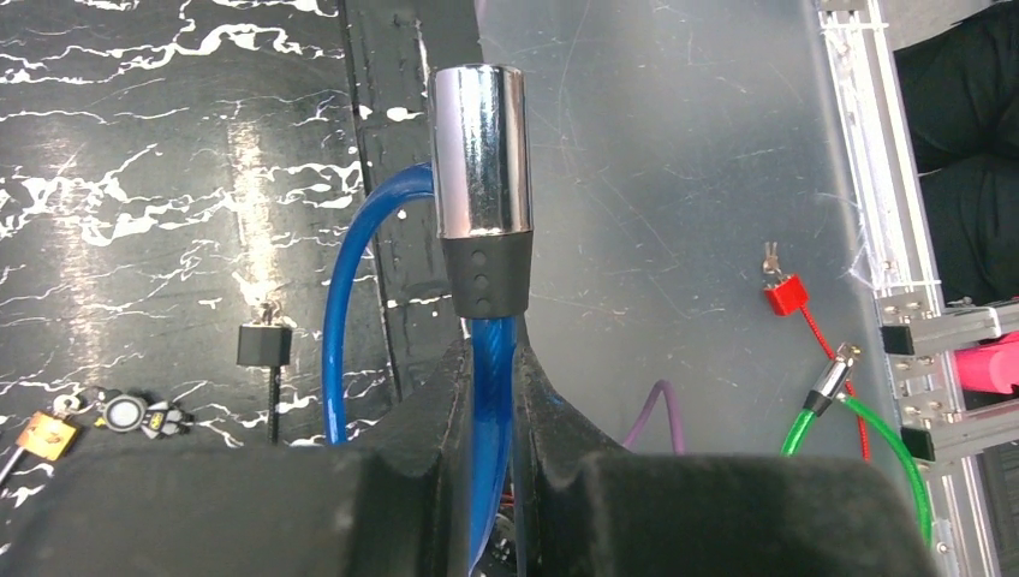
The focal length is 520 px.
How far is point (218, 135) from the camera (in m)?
0.423
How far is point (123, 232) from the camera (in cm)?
40.2
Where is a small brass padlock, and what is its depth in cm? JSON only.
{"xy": [47, 435], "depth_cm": 37.1}
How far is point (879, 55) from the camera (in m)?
0.578
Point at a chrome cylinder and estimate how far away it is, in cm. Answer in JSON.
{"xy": [478, 123], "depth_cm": 11.8}
